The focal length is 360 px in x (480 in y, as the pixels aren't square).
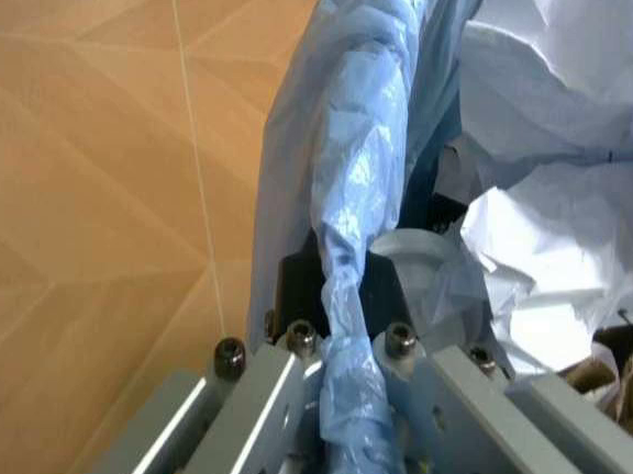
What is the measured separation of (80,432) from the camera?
36.3cm

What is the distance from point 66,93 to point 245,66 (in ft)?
1.063

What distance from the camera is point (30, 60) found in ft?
1.837

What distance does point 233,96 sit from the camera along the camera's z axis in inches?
26.67

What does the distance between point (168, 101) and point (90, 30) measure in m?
0.188

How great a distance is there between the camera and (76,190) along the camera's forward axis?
484 millimetres

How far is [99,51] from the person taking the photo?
24.40 inches

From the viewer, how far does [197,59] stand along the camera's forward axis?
0.693 m

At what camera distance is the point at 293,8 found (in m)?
0.897

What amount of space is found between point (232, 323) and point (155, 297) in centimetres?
10.3

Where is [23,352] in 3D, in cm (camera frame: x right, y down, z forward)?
(-32.7, 9.7, 37.7)

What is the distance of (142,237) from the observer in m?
0.485

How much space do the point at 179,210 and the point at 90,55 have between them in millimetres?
296

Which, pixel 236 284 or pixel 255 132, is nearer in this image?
pixel 236 284

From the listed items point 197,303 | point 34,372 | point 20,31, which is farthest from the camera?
point 20,31

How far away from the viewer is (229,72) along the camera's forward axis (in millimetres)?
705

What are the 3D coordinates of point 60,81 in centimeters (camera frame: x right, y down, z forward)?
(-41.8, -19.1, 56.2)

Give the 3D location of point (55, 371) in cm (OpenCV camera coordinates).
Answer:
(-29.2, 11.3, 38.0)

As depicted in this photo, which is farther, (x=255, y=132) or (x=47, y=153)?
(x=255, y=132)

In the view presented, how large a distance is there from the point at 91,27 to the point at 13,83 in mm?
167

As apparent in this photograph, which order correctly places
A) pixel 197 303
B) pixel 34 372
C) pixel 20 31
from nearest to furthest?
pixel 34 372, pixel 197 303, pixel 20 31

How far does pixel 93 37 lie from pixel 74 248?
1.149ft
